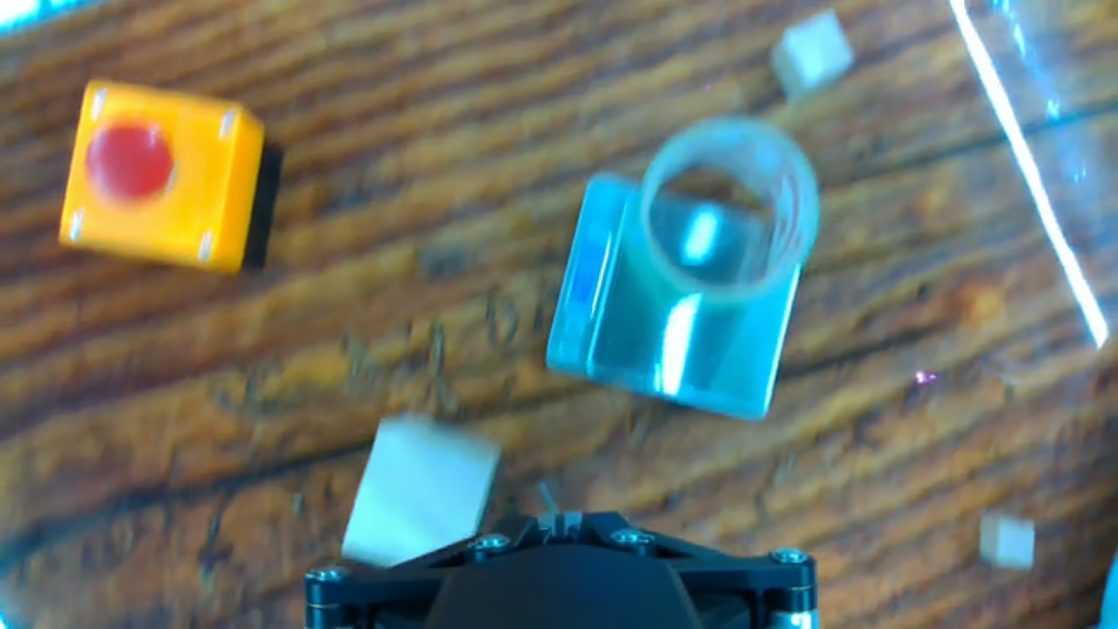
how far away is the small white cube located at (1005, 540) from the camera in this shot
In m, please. Around 0.429 metres.
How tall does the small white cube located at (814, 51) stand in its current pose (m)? Around 0.032 metres.
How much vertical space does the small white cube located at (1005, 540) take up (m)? Around 0.021 metres.
